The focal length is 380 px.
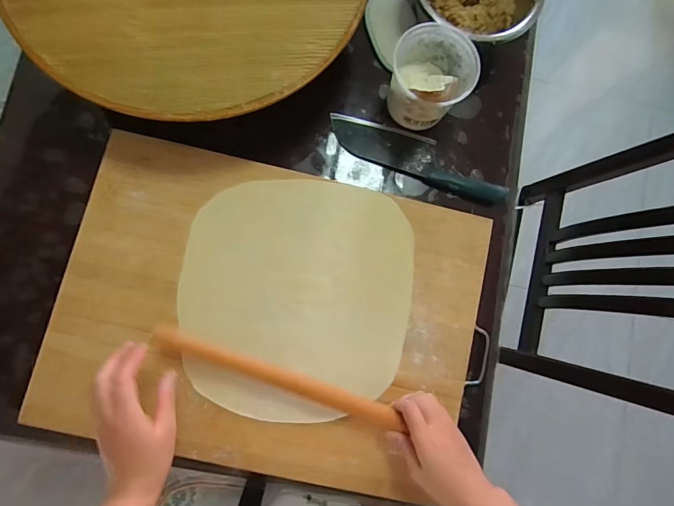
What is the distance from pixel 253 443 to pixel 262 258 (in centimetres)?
25.0

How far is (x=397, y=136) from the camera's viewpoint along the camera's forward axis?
60.5 cm

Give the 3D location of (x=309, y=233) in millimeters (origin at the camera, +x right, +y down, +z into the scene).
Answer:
(-39, -28, 550)

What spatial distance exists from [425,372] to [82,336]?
467 mm

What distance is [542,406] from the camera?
5.204 feet

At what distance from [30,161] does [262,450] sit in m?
0.53

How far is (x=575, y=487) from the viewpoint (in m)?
1.54

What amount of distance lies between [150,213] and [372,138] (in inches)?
13.59

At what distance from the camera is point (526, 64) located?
2.098ft

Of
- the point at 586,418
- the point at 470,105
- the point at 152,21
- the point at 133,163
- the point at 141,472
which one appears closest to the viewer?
the point at 141,472

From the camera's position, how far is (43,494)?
1343mm

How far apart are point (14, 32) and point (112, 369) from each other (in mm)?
411

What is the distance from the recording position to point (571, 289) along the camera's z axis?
79.3cm

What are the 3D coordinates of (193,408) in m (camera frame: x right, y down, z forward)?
(-0.189, 0.206, 0.509)

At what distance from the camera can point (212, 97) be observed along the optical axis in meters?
0.45

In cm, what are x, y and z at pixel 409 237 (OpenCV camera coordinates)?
(10.5, -2.3, 56.0)

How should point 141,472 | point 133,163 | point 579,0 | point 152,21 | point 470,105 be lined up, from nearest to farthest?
point 141,472 < point 152,21 < point 133,163 < point 470,105 < point 579,0

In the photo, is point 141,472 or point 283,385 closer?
point 141,472

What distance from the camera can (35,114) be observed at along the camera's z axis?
0.57 m

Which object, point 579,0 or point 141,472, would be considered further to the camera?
point 579,0

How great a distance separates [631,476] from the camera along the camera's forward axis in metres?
1.45

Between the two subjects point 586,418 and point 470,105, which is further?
point 586,418

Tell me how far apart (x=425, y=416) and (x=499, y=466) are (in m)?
1.38
